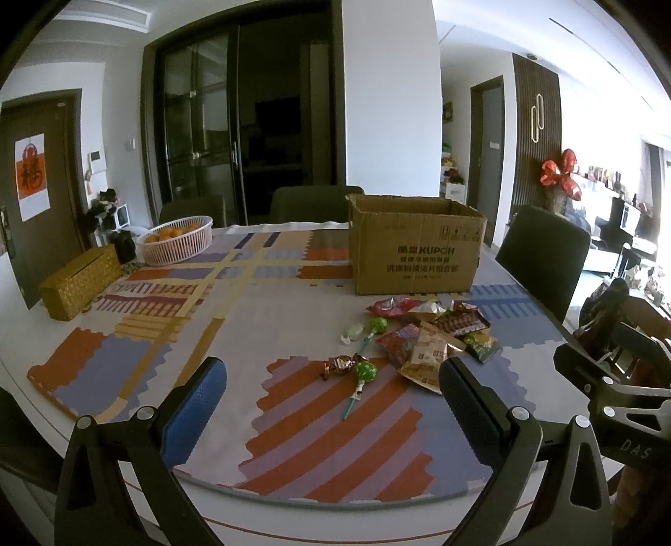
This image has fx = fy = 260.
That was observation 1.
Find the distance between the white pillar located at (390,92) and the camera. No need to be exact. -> approx. 120 cm
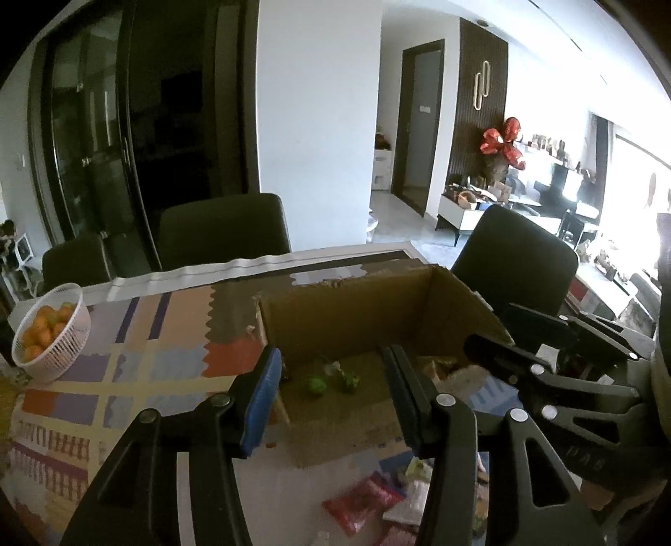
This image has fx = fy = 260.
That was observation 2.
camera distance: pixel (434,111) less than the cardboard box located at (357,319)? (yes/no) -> no
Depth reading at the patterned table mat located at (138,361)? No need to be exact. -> approx. 34 cm
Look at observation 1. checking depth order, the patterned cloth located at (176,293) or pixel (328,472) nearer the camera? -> pixel (328,472)
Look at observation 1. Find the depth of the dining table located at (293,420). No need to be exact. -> approx. 25 cm
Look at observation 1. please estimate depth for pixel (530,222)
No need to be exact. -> approx. 74 cm
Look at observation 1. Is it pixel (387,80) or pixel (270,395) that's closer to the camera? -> pixel (270,395)
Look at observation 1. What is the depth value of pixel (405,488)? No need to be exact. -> approx. 17 cm
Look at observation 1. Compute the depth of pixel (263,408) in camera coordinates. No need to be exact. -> approx. 26 cm
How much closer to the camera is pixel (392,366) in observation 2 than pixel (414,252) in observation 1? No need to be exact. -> 31 cm
